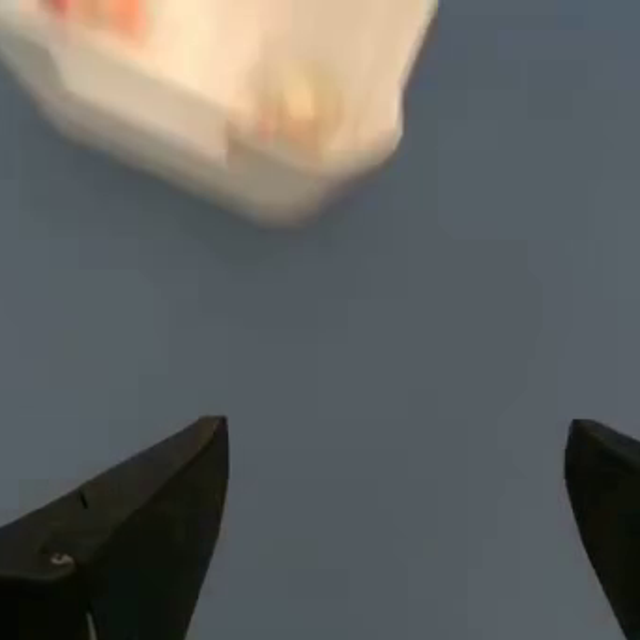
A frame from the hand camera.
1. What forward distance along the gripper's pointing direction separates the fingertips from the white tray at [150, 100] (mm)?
153 millimeters.
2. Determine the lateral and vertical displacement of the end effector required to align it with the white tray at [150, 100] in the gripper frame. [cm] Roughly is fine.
8 centimeters left and 6 centimeters up.
